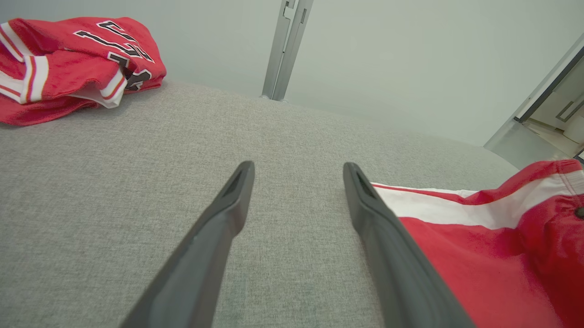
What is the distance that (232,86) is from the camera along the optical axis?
2.224 ft

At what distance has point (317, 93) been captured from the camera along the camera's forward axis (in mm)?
724

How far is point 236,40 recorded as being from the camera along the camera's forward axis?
60.2cm

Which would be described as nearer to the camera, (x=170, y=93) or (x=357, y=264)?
(x=357, y=264)

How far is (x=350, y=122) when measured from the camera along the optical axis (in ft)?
1.375

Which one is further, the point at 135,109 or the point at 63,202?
the point at 135,109

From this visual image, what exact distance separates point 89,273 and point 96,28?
264 millimetres

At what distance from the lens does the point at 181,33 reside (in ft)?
1.895

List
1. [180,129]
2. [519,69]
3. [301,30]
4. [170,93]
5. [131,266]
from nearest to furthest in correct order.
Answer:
[131,266] → [180,129] → [170,93] → [301,30] → [519,69]

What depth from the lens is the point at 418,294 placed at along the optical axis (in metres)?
0.055

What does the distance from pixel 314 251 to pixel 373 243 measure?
0.120m

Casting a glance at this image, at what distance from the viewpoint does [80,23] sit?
0.237 meters

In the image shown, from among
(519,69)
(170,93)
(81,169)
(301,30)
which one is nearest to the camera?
(81,169)

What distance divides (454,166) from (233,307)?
418 mm

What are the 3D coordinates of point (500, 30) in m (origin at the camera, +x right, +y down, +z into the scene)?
(0.654, -0.392, 0.661)

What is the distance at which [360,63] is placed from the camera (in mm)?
678

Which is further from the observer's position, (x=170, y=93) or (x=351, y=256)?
(x=170, y=93)

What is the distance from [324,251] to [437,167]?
0.283 metres

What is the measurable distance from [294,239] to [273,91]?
59.1cm

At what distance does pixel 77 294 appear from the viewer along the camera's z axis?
121 millimetres

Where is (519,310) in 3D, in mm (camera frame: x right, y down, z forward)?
(205, 139, 184)

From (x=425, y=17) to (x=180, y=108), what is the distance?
704mm

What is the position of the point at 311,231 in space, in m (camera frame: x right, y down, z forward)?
(0.018, 0.067, 0.196)
